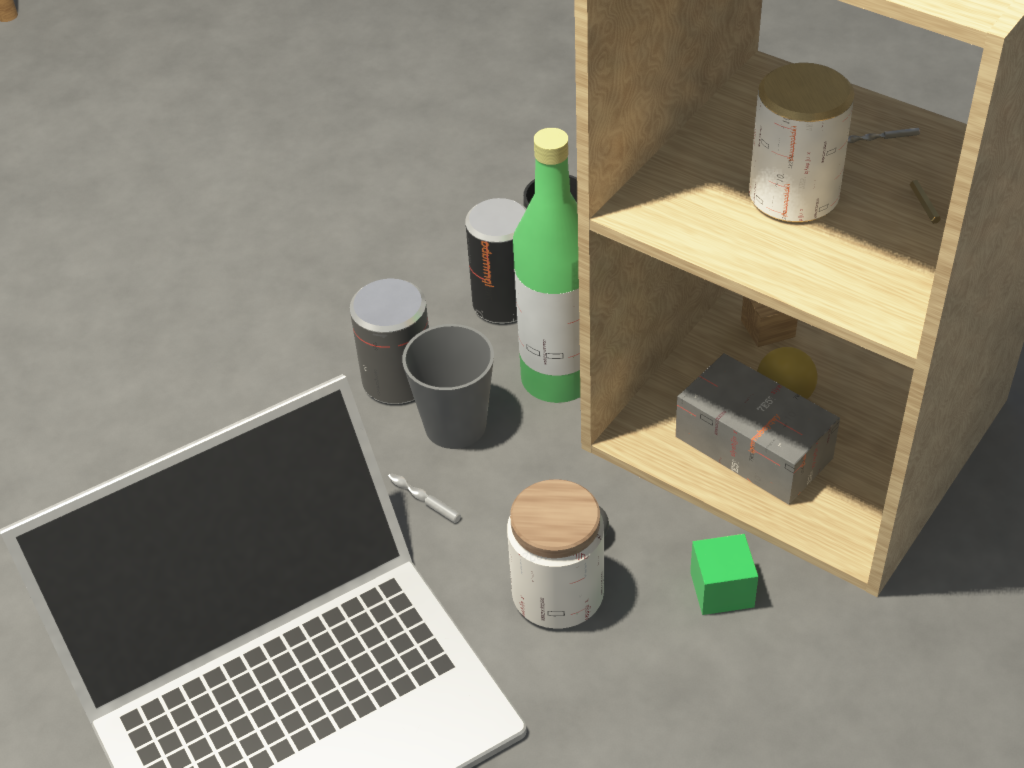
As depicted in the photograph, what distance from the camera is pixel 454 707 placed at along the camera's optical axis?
1.28 m

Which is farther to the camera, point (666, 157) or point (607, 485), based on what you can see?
point (607, 485)

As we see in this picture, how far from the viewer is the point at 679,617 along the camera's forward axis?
134.5 cm

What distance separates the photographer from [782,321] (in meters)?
1.53

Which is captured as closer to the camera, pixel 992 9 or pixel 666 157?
pixel 992 9

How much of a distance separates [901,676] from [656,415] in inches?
13.76

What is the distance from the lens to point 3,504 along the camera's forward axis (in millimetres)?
1466

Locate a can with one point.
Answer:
(493, 258)

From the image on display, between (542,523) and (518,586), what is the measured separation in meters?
0.08

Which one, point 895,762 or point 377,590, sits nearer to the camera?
point 895,762

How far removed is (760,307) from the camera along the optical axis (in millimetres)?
1529

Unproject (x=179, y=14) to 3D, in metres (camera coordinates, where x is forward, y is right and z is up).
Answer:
(2.028, -0.442, 0.491)

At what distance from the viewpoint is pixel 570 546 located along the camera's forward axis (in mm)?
1258

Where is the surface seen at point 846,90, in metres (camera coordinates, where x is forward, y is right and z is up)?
(1.184, 0.259, 0.228)

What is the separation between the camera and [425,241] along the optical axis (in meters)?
1.70

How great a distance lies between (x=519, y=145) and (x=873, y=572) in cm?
72.1

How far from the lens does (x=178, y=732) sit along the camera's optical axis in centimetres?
127.4

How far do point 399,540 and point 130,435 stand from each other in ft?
1.07
